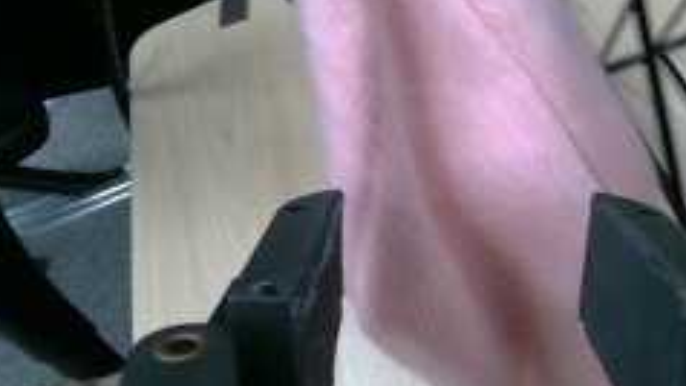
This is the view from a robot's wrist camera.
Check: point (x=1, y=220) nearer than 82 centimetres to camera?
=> Yes
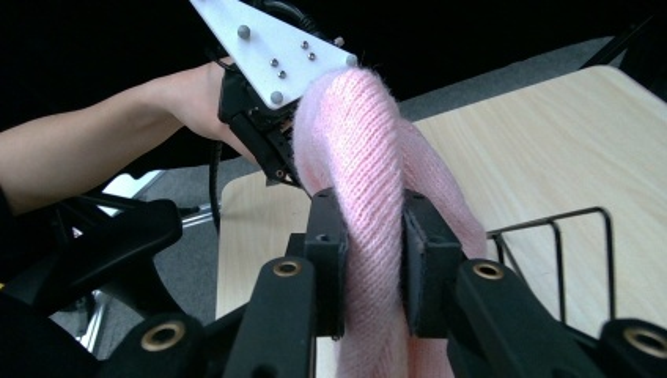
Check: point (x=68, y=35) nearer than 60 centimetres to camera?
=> No
